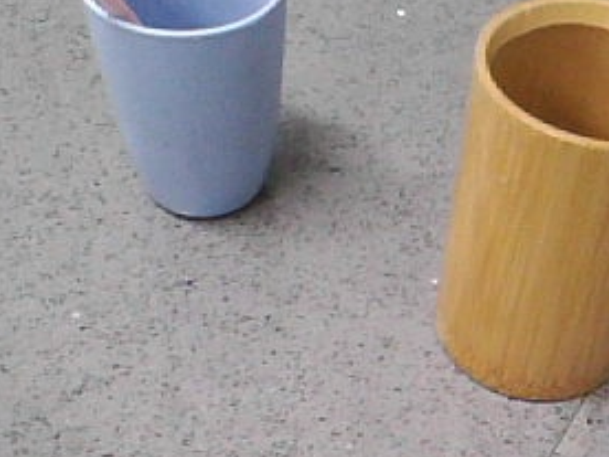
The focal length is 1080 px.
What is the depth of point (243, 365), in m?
0.43
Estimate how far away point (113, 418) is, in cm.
40.6
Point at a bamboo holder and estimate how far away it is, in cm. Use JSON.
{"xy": [594, 98], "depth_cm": 40.1}
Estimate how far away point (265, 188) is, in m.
0.49
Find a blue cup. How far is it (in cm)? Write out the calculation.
Position in the image: (193, 76)
Endpoints: (100, 68), (281, 68)
Span in pixels = 281 − 100 = 181 px
Physical span ≈ 6.9 cm
Depth = focal length × physical span ÷ span in pixels = 1080 × 6.9 ÷ 181 = 41.2 cm
